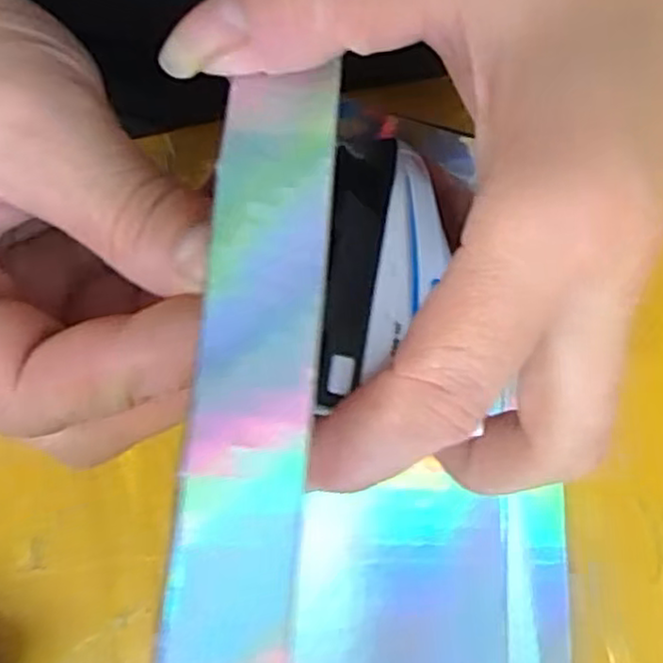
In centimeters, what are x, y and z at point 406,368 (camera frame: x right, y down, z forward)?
(1.4, 0.6, 12.5)

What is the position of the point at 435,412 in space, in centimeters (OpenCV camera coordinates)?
(1.9, 1.3, 12.3)

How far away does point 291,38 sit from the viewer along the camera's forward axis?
114mm

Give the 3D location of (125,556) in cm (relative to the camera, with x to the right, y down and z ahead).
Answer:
(-5.4, 6.1, 22.1)

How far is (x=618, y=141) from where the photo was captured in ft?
0.38

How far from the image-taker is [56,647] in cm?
22.2

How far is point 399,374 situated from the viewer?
0.12 meters

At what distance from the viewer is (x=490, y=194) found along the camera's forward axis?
0.12 m

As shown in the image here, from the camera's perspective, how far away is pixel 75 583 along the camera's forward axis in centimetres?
22.4

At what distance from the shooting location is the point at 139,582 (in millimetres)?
219

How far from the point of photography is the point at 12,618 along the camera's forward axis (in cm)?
22.5

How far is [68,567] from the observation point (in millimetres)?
225
